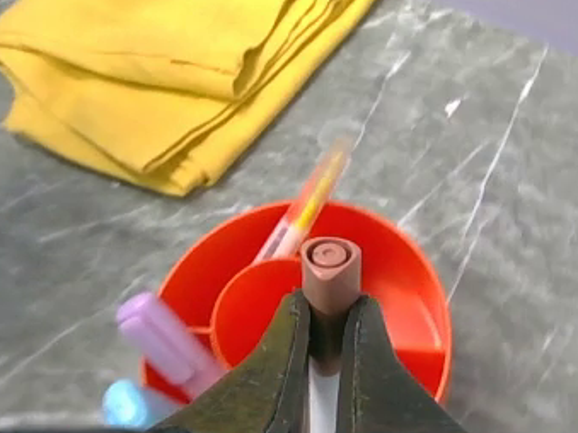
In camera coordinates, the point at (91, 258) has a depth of 0.478 meters.
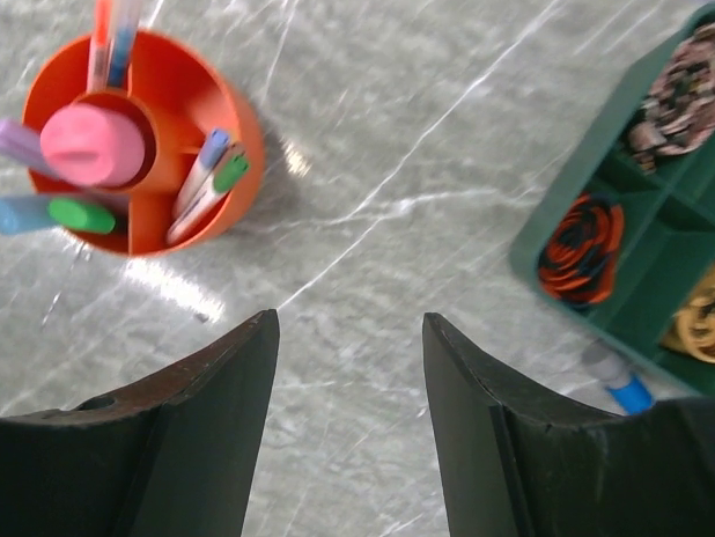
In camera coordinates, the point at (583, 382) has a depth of 0.410 meters.
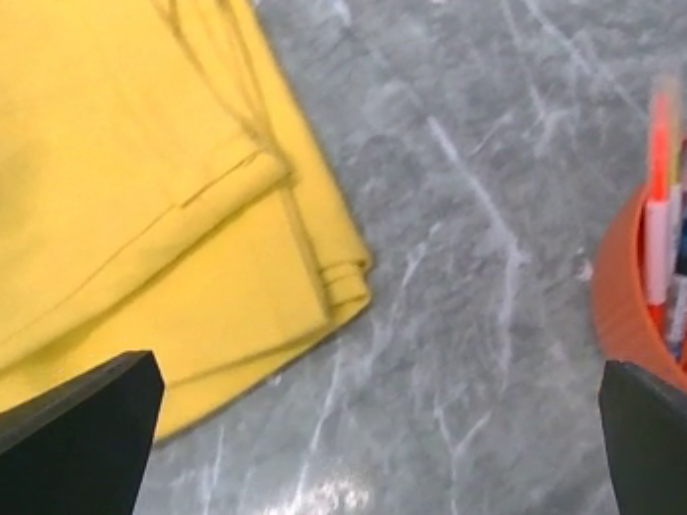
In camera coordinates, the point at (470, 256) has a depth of 0.421 meters.
